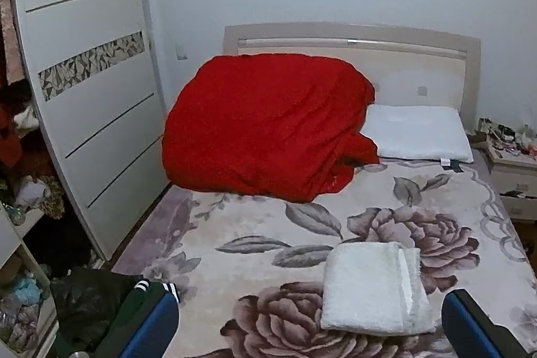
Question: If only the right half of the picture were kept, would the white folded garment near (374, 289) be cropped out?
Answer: no

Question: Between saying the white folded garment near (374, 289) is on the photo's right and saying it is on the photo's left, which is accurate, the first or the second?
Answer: the first

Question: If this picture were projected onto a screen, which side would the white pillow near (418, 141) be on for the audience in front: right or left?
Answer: right

